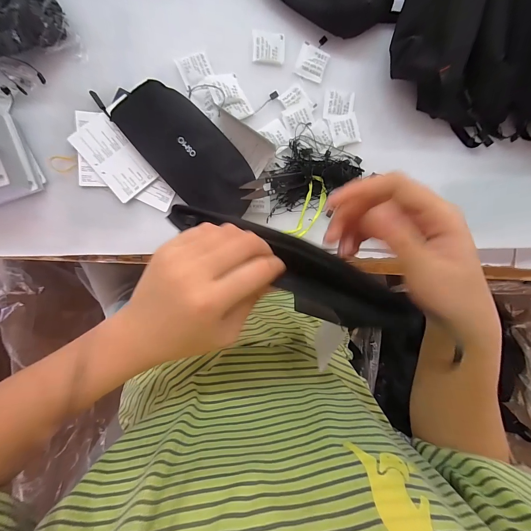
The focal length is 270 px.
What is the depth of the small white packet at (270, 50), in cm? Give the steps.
Edges: (268, 31), (268, 64)
True size ≈ 4.2 cm
Size in the image = 64 − 31 = 33 px
Depth = focal length × true size ÷ size in the image = 270 × 4.2 ÷ 33 = 34.4 cm
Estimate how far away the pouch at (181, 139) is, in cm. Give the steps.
Edges: (130, 91), (245, 213)
True size ≈ 20.1 cm
Size in the image = √((245 − 130)² + (213 − 91)²) = 168 px
Depth = focal length × true size ÷ size in the image = 270 × 20.1 ÷ 168 = 32.3 cm
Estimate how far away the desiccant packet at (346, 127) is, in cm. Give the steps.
Edges: (340, 114), (347, 145)
True size ≈ 4.2 cm
Size in the image = √((347 − 340)² + (145 − 114)²) = 32 px
Depth = focal length × true size ÷ size in the image = 270 × 4.2 ÷ 32 = 35.4 cm
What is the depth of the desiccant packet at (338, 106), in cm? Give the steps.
Edges: (323, 104), (353, 104)
True size ≈ 4.0 cm
Size in the image = 353 − 323 = 30 px
Depth = focal length × true size ÷ size in the image = 270 × 4.0 ÷ 30 = 36.0 cm
